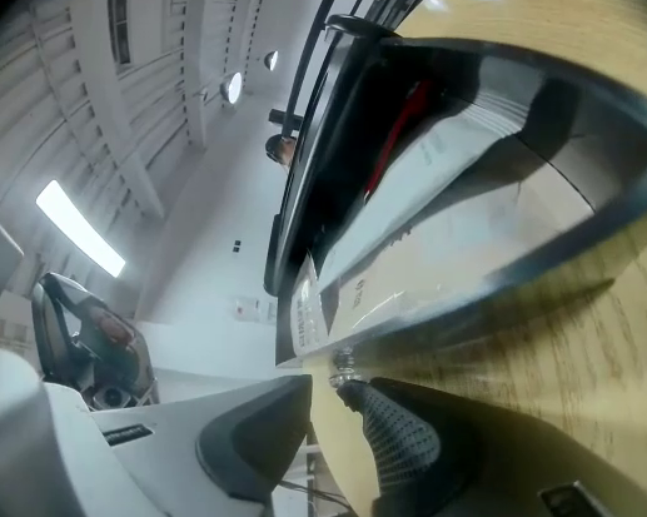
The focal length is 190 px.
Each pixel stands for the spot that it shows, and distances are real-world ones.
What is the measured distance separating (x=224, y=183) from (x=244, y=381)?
11.886 feet

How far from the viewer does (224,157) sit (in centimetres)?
361.1

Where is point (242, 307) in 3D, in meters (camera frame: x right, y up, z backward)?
(-1.346, -0.777, -2.922)

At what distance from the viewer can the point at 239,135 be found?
3.860 metres

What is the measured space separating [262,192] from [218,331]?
2.667 metres

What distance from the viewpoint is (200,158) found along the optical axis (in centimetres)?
343.8

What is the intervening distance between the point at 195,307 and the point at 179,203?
1943 millimetres

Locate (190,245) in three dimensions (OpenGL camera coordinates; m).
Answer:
(-2.272, 0.264, -2.931)

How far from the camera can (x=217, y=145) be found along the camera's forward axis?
3.632 meters

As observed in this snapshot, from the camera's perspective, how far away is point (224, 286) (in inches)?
115.41

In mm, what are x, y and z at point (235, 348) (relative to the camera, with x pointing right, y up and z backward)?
(-1429, -1410, -2689)

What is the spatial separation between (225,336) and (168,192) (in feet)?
9.505

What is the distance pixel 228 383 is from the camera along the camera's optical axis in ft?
8.452

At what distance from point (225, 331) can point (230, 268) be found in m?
1.035

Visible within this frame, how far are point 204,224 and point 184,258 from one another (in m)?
0.684

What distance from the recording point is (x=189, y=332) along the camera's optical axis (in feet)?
8.269

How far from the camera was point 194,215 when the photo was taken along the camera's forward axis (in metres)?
3.090

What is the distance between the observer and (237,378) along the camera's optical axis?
2.545 metres
